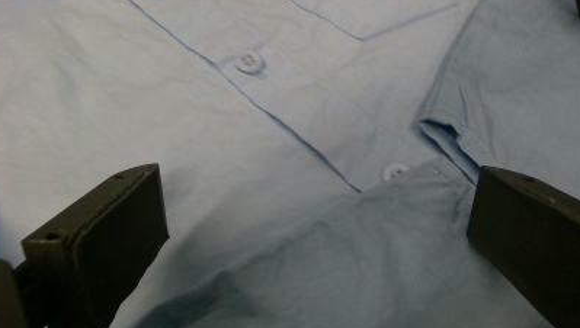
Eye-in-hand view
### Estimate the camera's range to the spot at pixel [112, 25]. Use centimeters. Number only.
15.4

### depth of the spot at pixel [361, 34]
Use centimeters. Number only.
14.8

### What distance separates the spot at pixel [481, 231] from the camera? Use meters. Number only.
0.083

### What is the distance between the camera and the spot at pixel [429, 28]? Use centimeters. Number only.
14.9

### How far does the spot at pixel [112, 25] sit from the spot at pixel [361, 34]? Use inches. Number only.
4.8

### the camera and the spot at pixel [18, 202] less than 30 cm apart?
Yes.

